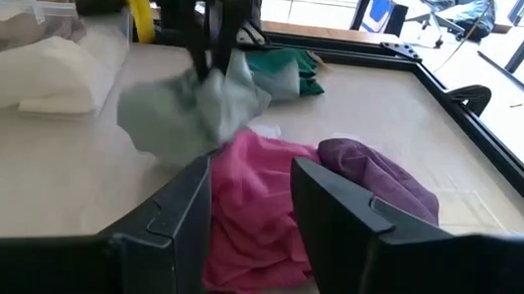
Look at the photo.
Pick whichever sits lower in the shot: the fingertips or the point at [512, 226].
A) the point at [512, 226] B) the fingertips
A
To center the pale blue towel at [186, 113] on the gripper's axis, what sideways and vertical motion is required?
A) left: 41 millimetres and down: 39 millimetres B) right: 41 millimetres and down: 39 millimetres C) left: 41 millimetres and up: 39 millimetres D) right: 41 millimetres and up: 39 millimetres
A
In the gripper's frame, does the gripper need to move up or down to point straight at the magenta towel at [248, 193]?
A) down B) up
A
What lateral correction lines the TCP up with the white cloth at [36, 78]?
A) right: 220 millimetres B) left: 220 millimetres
B
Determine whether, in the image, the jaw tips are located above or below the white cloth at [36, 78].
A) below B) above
A
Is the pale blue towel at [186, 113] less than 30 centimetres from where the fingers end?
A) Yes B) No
A
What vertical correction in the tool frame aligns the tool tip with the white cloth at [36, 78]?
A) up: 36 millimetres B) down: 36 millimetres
B
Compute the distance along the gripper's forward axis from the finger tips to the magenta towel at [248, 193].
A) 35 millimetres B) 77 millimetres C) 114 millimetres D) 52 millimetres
C
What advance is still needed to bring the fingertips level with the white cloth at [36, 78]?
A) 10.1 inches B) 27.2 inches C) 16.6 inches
A
